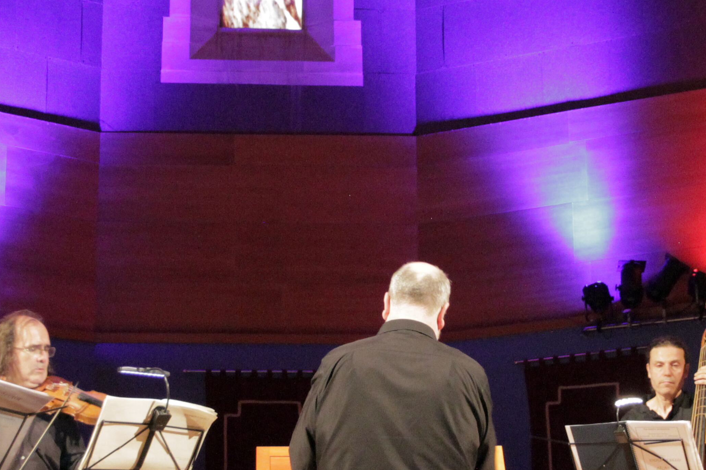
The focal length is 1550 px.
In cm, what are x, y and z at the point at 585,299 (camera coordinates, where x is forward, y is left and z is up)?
(978, -148, -41)

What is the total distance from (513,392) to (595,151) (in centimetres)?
171

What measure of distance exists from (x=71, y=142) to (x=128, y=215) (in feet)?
2.09

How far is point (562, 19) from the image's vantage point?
1064cm

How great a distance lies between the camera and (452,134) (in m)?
10.7

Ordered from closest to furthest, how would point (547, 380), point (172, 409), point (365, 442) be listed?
point (365, 442), point (172, 409), point (547, 380)

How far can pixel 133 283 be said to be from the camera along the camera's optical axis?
1046 centimetres

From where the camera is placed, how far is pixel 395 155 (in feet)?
35.4

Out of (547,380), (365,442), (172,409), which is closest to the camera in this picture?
(365,442)

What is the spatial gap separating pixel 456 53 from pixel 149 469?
21.1 ft

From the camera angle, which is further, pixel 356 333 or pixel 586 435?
pixel 356 333

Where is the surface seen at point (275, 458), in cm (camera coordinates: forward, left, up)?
(553, 28, -80)

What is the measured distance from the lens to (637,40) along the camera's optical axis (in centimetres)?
1043

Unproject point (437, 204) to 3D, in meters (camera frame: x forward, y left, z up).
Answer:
(10.67, -0.59, 0.21)

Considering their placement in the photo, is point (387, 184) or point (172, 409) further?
point (387, 184)

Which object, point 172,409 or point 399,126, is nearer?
point 172,409

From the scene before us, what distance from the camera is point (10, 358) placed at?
4.95m

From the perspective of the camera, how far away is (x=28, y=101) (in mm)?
10559

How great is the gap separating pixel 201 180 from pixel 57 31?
1448mm

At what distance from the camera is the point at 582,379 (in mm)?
9887

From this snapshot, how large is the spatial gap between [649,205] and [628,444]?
5.51 metres

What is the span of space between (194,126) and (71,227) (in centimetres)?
110

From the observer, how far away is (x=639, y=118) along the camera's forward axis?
33.8ft
